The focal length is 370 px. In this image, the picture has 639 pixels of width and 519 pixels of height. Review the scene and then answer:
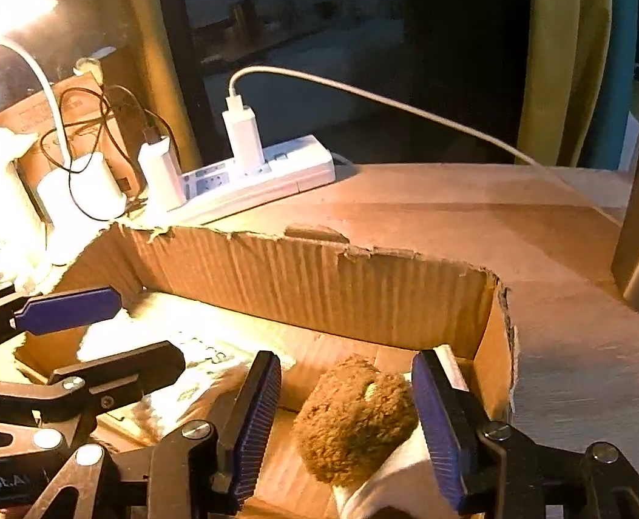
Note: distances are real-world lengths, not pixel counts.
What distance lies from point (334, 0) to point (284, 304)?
2.226ft

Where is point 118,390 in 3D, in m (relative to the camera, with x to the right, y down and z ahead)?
(-0.070, 0.045, 0.110)

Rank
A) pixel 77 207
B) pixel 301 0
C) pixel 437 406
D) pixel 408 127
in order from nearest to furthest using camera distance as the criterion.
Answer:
pixel 437 406 < pixel 77 207 < pixel 301 0 < pixel 408 127

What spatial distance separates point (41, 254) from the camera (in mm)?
327

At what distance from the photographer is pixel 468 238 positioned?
0.279 m

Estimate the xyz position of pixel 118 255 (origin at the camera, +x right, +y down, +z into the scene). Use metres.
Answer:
(-0.153, -0.003, 0.256)

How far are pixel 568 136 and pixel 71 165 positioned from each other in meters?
0.913

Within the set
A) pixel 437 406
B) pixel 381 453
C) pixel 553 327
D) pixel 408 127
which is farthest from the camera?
pixel 408 127

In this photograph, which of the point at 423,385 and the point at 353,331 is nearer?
the point at 423,385

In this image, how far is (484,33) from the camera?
2.163 feet

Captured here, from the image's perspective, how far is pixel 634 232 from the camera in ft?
0.590

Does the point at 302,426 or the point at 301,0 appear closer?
the point at 302,426

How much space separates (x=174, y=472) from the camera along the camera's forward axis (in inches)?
2.39

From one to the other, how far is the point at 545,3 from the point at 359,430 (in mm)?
769

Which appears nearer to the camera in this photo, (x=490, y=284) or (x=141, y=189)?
(x=490, y=284)

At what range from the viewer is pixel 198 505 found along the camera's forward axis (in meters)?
0.055

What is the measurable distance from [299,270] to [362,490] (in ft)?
0.410

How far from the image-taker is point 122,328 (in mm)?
210

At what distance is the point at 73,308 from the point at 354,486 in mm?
157

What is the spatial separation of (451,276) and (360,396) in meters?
0.073

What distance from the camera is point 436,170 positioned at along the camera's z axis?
36.2 centimetres

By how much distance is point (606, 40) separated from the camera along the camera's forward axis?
1.646 feet

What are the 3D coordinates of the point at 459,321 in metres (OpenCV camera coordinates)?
(0.072, 0.032, 0.182)
